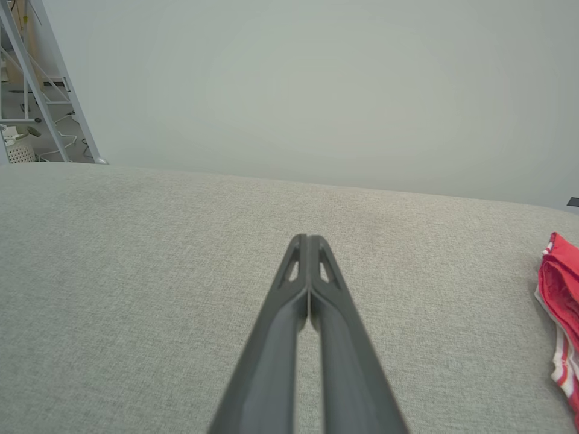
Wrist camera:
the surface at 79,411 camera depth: 197 millimetres
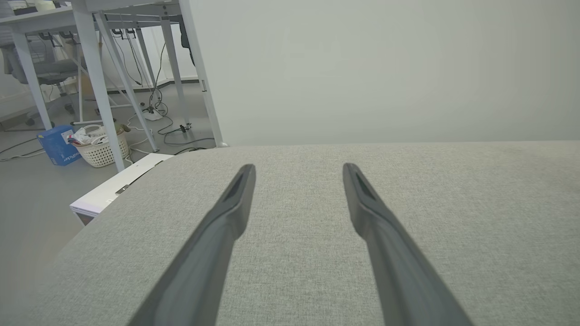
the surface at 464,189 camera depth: 297 millimetres
